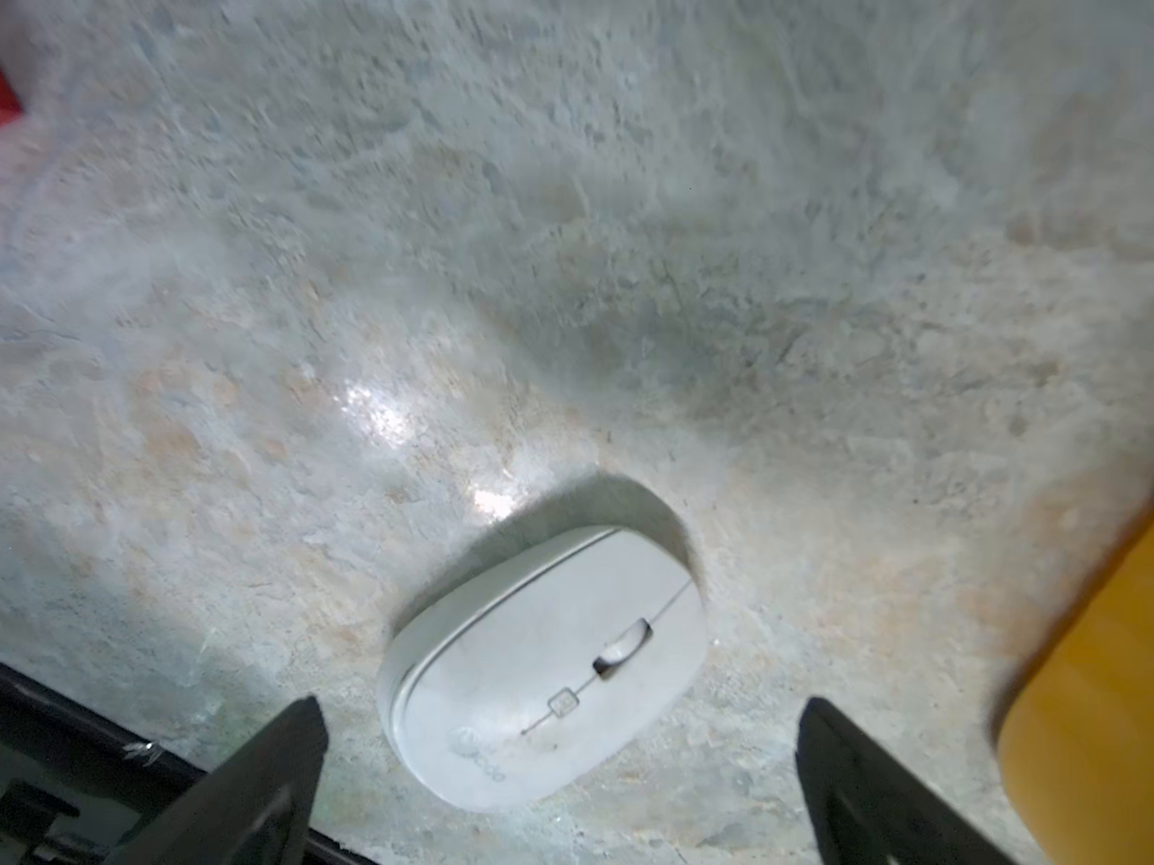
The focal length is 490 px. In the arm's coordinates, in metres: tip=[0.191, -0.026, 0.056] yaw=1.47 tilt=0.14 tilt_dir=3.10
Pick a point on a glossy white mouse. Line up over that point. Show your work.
Glossy white mouse: at (544, 662)
Where the gripper would land: (558, 625)
Offset right in the picture: about -0.003 m
Offset up in the picture: about -0.008 m
Picture right, in the arm's axes = (cos(yaw), sin(yaw)) = (cos(1.47), sin(1.47)) = (0.101, 0.995)
Picture up, in the arm's axes = (-sin(yaw), cos(yaw)) = (-0.995, 0.101)
Move = offset right * picture right + offset up * picture up = -0.003 * (0.101, 0.995) + (-0.008) * (-0.995, 0.101) = (0.008, -0.004) m
New position = tip + move = (0.191, -0.026) + (0.008, -0.004) = (0.199, -0.030) m
Distance to move = sqrt(0.008^2 + (-0.004)^2) = 0.009 m
Lined up before the move (within 0.02 m)? 0.009 < 0.02, so yes
